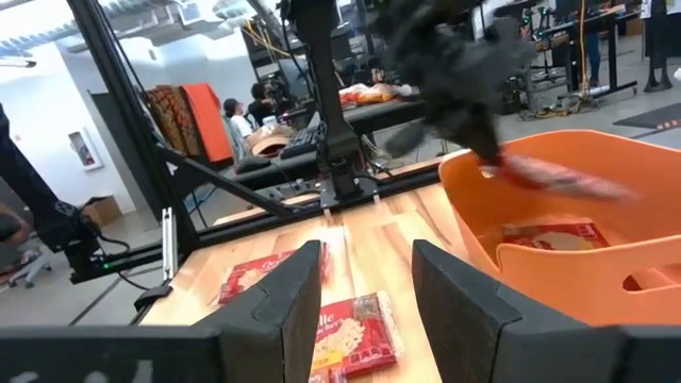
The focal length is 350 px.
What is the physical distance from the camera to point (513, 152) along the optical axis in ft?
1.488

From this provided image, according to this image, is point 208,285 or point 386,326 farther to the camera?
point 208,285

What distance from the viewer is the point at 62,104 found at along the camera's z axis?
3.755 meters

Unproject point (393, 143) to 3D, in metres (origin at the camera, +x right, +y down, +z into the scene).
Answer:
(0.054, -0.049, 0.336)

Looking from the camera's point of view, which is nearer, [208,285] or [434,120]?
[434,120]

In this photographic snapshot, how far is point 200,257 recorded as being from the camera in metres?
0.683

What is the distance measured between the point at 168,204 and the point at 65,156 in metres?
4.228

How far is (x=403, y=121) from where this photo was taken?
1.020 meters

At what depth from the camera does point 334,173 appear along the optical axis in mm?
718

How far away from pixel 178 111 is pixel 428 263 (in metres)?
4.317

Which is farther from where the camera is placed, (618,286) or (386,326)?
(386,326)

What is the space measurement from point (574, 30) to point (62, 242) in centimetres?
439.2

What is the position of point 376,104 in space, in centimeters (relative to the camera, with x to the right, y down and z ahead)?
(12.2, -27.9, 108.6)

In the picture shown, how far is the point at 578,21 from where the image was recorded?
10.969 feet

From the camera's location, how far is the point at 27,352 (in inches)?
1.36

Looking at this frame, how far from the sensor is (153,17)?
4.030 m

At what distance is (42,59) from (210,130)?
1.840m

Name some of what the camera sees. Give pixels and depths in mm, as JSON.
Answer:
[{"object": "orange tub", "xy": [575, 281], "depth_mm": 225}]
